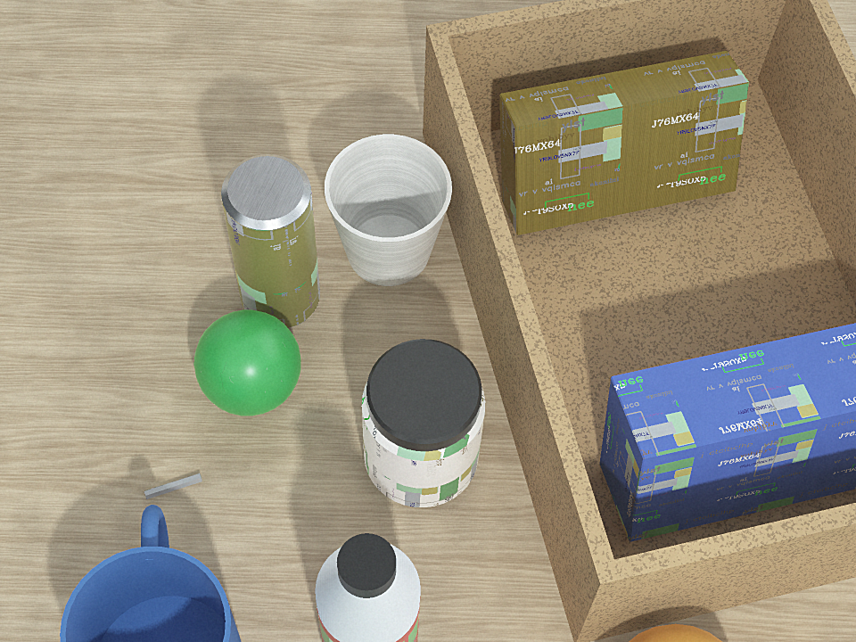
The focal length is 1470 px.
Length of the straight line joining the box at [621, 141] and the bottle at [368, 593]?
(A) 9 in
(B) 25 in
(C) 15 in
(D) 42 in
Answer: (C) 15 in
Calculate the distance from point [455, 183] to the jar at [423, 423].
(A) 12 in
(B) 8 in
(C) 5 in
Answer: (B) 8 in
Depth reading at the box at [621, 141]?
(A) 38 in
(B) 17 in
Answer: (A) 38 in
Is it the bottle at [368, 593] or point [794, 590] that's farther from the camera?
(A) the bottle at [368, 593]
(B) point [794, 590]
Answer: (B) point [794, 590]
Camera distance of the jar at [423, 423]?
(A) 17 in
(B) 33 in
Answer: (B) 33 in
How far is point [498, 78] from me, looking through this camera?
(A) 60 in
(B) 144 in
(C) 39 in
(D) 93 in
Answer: (C) 39 in
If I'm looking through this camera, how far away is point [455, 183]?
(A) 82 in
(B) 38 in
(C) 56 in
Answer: (B) 38 in
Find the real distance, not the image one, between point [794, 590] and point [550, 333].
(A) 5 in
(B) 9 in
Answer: (B) 9 in
